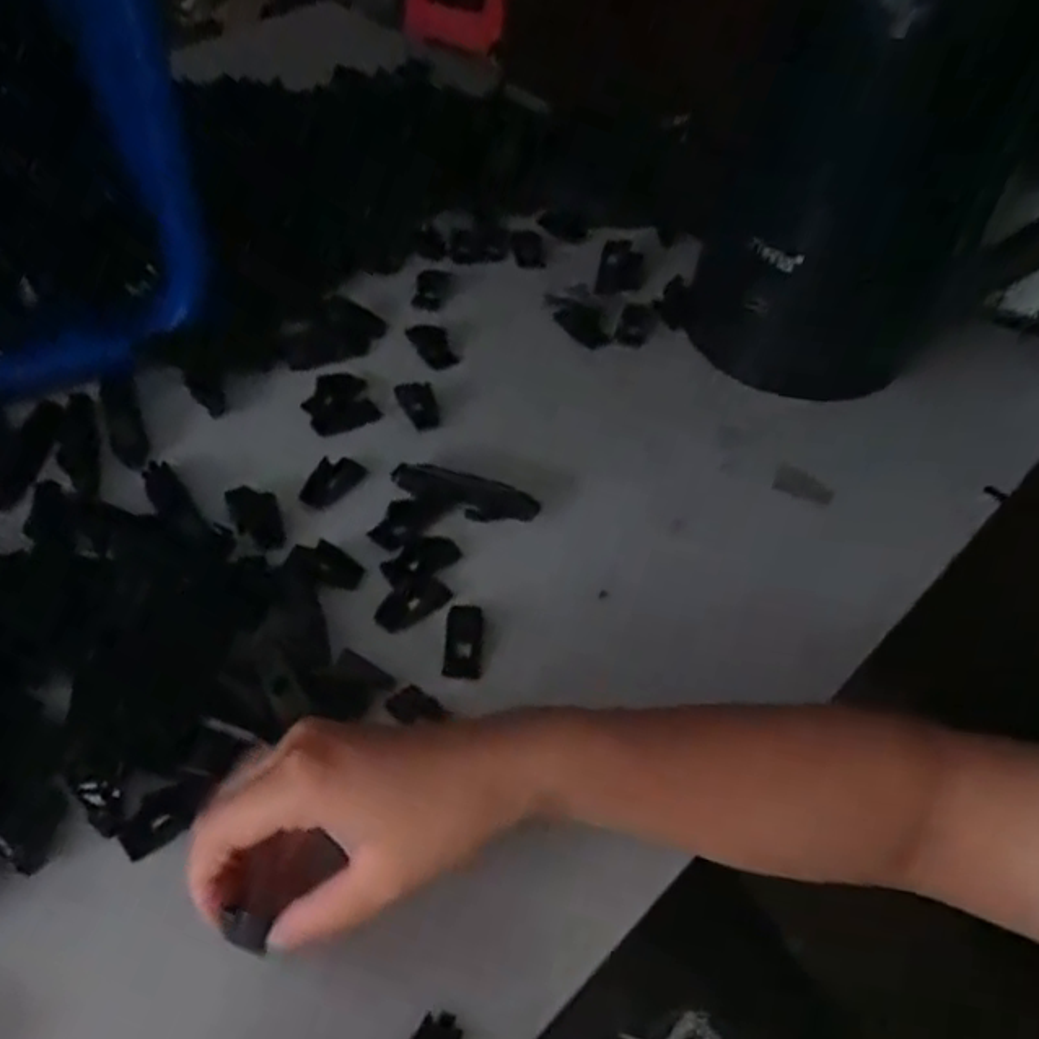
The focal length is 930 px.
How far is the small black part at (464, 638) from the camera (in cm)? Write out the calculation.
Endpoints: (467, 604), (461, 680)
True size ≈ 3.7 cm
Size in pixels = √((467 − 461)² + (680 − 604)²) = 76 px
Distance from the camera = focal length × true size / size in pixels = 930 × 3.7 / 76 = 45.3 cm
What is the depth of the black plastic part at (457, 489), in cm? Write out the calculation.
Endpoints: (393, 470), (538, 516)
True size ≈ 8.2 cm
Size in pixels = √((538 − 393)² + (516 − 470)²) = 152 px
Distance from the camera = focal length × true size / size in pixels = 930 × 8.2 / 152 = 50.2 cm
